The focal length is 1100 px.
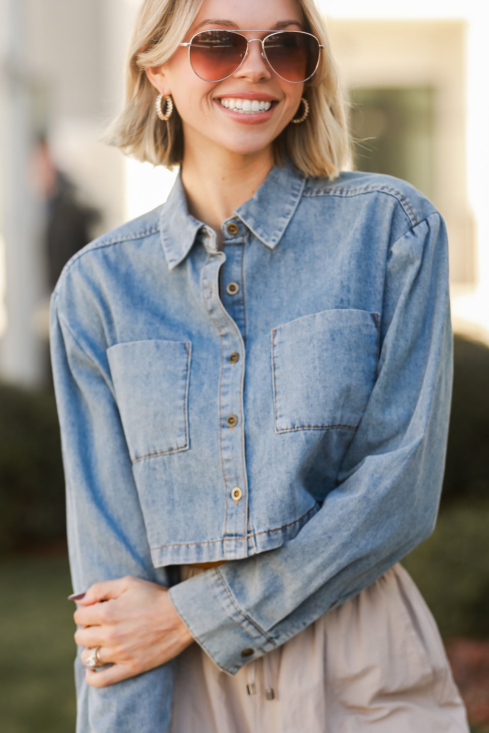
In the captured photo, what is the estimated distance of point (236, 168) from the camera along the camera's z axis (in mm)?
2116

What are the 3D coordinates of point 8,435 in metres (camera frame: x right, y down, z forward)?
(-1.49, 0.44, 6.96)

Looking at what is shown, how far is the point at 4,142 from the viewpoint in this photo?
8905 mm

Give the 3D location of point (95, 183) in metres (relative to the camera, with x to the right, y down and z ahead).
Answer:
(-2.04, -2.51, 15.11)

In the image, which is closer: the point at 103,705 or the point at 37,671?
the point at 103,705

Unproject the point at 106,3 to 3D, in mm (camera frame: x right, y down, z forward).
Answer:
(-1972, -5185, 15702)

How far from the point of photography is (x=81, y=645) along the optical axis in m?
2.06

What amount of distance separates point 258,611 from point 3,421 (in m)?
5.37

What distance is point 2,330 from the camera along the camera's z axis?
8911 mm

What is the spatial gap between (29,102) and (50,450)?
3330mm

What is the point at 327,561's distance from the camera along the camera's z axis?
6.11 feet

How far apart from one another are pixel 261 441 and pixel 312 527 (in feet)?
0.58

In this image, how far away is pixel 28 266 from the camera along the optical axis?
28.9 ft

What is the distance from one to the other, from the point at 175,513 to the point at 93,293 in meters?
0.44

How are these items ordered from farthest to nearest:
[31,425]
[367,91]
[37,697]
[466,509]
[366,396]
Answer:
[367,91] > [31,425] > [466,509] > [37,697] > [366,396]

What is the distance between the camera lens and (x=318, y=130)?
2.12 m

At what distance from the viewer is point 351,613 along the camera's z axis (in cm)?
203

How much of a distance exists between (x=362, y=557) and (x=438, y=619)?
310 centimetres

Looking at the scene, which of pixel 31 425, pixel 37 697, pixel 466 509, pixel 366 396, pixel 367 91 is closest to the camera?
pixel 366 396

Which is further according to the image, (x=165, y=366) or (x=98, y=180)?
(x=98, y=180)

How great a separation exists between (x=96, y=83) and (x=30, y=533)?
10826mm

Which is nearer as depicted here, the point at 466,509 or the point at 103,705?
the point at 103,705

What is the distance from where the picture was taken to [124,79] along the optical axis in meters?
2.22
